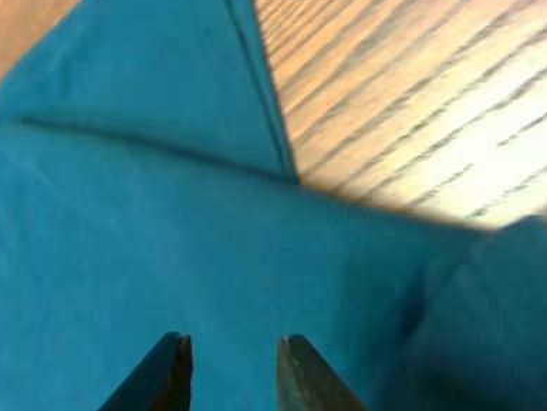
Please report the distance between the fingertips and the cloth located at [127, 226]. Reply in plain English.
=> The cloth located at [127, 226] is located 5.3 inches from the end effector's fingertips.
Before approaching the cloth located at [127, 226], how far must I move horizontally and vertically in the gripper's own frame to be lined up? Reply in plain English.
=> The sideways and vertical offset from the gripper's axis to the cloth located at [127, 226] is 2.0 inches left and 1.4 inches down.
